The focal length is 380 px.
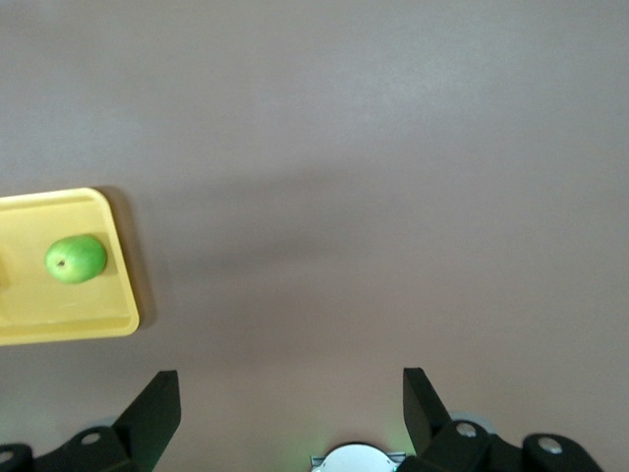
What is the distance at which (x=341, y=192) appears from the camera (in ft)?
1.970

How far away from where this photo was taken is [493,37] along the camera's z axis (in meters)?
0.523

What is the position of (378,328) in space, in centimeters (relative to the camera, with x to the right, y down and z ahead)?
(10.8, 15.9, 66.4)

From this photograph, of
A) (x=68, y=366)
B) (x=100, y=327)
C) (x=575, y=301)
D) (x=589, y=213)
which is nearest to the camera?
(x=589, y=213)

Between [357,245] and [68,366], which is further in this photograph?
[68,366]

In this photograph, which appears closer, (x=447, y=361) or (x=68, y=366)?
(x=447, y=361)

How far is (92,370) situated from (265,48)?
0.671 m

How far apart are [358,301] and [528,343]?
303mm

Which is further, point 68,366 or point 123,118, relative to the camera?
point 68,366

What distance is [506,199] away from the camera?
584 millimetres

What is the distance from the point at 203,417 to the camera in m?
0.748

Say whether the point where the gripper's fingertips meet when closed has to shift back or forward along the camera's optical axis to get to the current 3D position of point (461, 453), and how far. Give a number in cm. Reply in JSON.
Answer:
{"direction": "back", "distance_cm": 6.9}

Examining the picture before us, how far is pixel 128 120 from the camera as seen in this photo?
1.945ft

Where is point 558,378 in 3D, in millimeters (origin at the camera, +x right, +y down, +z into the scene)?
(428, 248, 665)

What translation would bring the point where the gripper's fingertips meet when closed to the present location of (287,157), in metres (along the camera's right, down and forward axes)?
(-0.035, -0.184, 0.428)

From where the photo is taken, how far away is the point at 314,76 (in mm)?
555

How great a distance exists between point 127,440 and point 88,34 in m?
0.643

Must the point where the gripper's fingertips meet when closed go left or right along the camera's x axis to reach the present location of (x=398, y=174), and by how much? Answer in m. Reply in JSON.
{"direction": "right", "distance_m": 0.137}

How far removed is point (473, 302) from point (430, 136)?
0.285 m

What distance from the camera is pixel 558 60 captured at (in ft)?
1.722

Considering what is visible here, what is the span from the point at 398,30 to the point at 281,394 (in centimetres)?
64.3

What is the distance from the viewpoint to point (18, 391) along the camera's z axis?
2.507 ft

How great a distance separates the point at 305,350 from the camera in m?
0.687

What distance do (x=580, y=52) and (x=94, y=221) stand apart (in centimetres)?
78.6

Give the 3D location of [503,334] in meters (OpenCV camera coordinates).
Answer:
(0.321, 0.167, 0.649)

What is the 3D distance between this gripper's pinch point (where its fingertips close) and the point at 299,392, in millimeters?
598

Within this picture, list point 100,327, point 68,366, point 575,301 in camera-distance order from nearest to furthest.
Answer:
point 575,301, point 100,327, point 68,366
